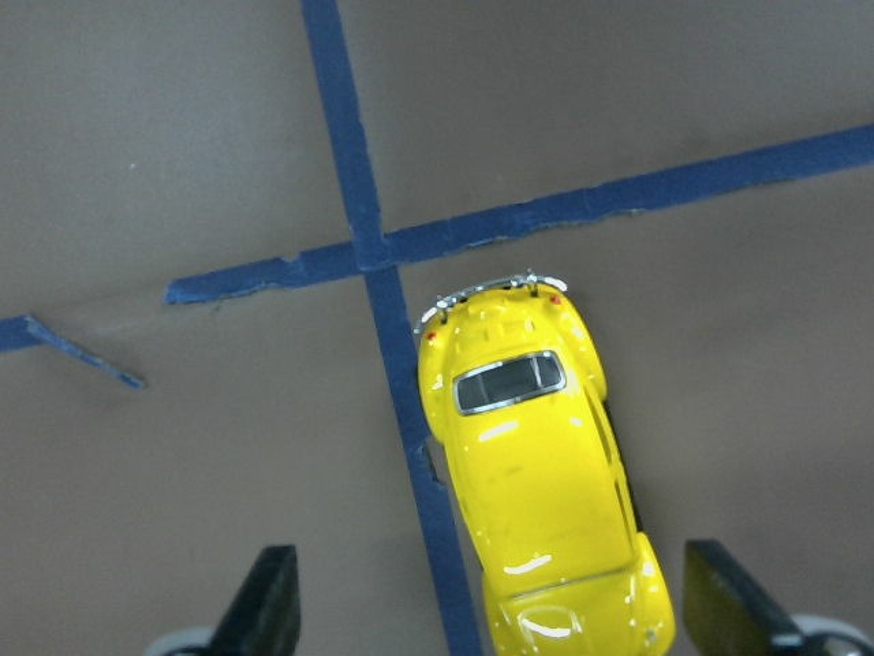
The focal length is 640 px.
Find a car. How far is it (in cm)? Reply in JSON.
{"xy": [511, 375], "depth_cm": 15.3}
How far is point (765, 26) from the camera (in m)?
0.166
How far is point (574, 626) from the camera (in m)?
0.160
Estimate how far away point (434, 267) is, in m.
0.182
